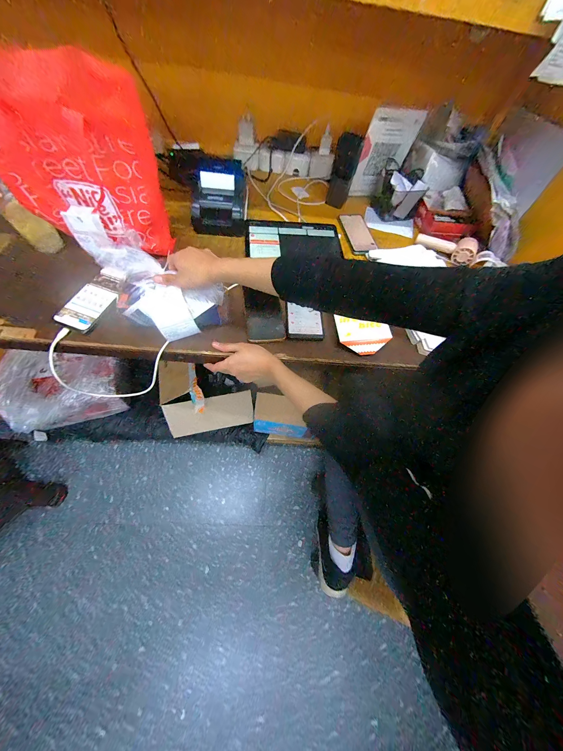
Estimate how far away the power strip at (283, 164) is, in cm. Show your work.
Edge pixels: (233, 156), (332, 167)
Physical span parallel to the image plane ~ 31.8 cm
Span in the image = sqrt((332 - 233)**2 + (167 - 156)**2) = 100 px
Focal length ~ 250 px
Depth = focal length * physical span / span in the image = 250 * 31.8 / 100 = 79.5 cm
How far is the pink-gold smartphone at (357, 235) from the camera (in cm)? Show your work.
Edge pixels: (347, 214), (365, 254)
Physical span parallel to the image plane ~ 12.3 cm
Span in the image = sqrt((365 - 347)**2 + (254 - 214)**2) = 44 px
Depth = focal length * physical span / span in the image = 250 * 12.3 / 44 = 69.9 cm
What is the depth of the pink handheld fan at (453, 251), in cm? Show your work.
Edge pixels: (414, 243), (478, 247)
Physical span parallel to the image plane ~ 17.1 cm
Span in the image = sqrt((478 - 414)**2 + (247 - 243)**2) = 64 px
Depth = focal length * physical span / span in the image = 250 * 17.1 / 64 = 66.8 cm
